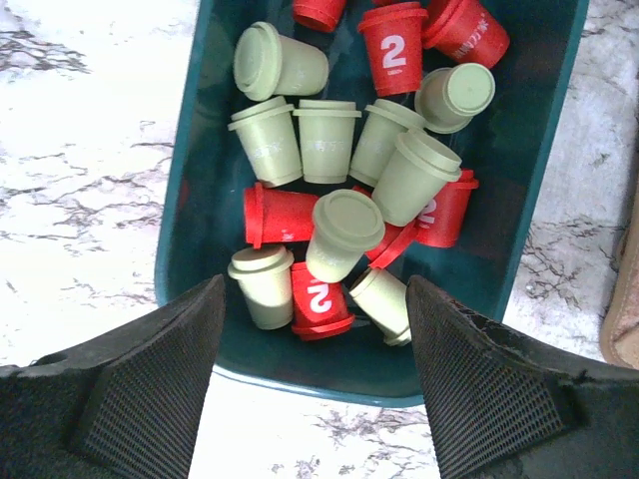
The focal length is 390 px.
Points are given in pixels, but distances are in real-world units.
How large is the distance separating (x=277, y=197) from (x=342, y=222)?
43mm

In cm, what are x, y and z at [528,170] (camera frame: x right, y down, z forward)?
(9.7, -3.3, 18.2)

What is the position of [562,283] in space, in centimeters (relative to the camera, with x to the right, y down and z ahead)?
(16.0, 2.8, 25.8)

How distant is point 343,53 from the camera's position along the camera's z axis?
0.226 meters

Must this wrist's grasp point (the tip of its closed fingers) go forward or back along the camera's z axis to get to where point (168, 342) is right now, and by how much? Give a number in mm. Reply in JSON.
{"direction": "back", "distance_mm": 56}

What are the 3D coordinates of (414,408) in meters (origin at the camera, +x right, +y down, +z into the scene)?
(0.063, 0.112, 0.262)

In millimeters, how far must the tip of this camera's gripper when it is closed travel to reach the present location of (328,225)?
45

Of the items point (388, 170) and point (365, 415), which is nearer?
point (388, 170)

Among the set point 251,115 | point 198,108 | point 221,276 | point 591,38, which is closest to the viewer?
point 221,276

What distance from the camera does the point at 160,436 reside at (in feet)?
0.289

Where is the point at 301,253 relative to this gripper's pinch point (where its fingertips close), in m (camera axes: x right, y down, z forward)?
(-0.007, -0.011, 0.087)

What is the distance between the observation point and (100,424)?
0.065 metres

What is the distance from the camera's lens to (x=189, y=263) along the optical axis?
201 millimetres

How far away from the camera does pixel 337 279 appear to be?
20.9 cm

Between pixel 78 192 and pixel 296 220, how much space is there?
133mm

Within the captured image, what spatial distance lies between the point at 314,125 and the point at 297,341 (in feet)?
0.389

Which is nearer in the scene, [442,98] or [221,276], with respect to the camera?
[221,276]

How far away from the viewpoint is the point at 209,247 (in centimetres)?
22.5

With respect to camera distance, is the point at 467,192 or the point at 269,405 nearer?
the point at 467,192

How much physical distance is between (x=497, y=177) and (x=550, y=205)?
73 millimetres

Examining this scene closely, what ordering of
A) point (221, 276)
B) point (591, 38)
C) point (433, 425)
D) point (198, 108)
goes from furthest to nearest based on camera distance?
point (591, 38) → point (198, 108) → point (221, 276) → point (433, 425)

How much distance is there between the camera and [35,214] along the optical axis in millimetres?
230

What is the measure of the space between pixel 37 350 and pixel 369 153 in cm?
23.4

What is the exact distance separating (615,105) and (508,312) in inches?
5.81

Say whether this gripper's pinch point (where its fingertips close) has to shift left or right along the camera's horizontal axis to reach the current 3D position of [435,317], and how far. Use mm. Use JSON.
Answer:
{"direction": "right", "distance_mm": 38}

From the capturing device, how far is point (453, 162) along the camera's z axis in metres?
0.181

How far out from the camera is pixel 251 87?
0.190m
